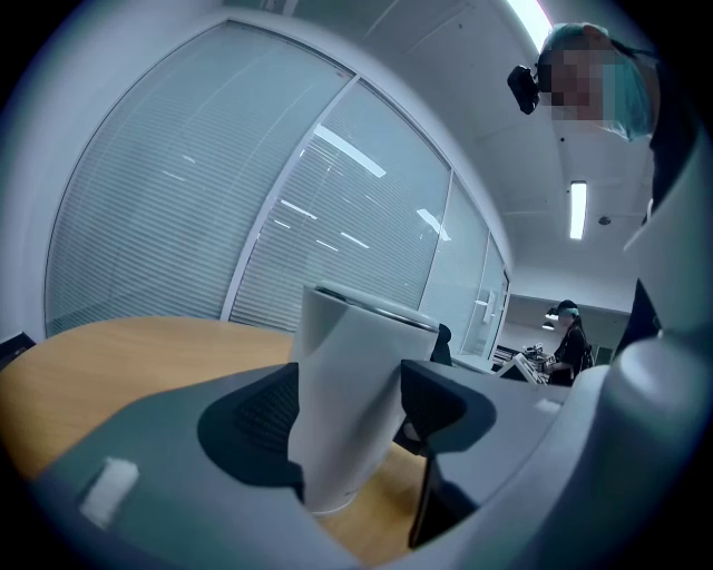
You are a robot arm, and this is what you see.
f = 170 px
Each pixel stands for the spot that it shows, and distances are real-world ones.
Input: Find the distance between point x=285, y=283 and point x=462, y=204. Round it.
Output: Around 173 cm.
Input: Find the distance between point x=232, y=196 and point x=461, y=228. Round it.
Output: Around 175 cm.
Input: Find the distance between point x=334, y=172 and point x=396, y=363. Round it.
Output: Around 89 cm.
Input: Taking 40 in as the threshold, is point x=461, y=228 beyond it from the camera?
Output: Yes.
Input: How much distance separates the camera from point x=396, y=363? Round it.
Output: I'd say 9 cm.
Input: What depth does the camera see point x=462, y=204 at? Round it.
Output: The depth is 142 cm.
